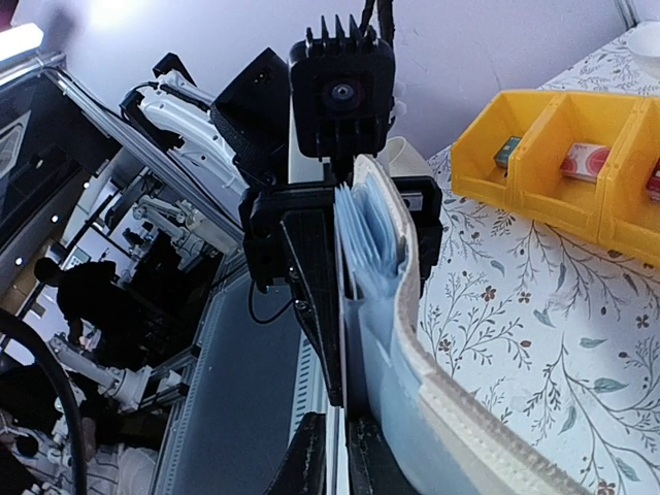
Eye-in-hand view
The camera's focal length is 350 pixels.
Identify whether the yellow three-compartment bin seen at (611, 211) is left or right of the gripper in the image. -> With respect to the fingers, the yellow three-compartment bin seen at (611, 211) is located on the right.
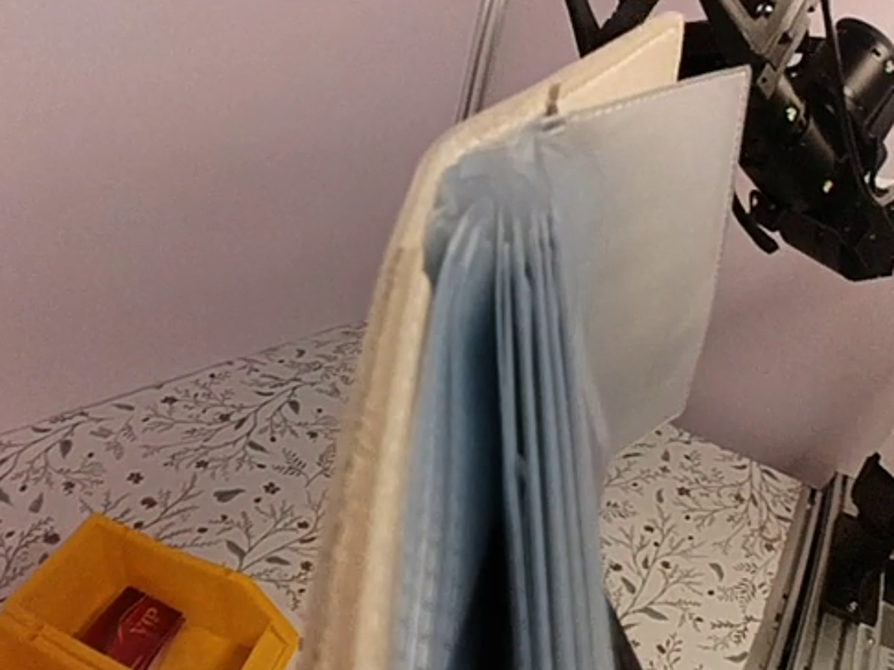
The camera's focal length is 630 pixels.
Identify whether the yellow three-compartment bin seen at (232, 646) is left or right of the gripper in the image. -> With respect to the fingers, the yellow three-compartment bin seen at (232, 646) is located on the left.
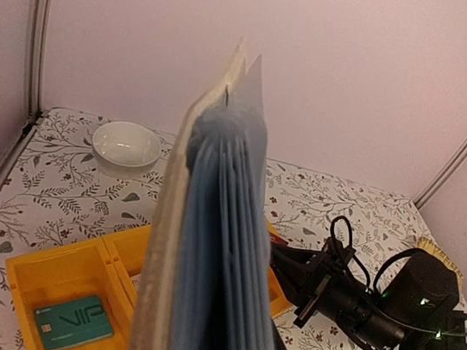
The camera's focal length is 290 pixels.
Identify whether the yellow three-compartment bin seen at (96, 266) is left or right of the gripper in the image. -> With respect to the fingers, the yellow three-compartment bin seen at (96, 266) is located on the left.
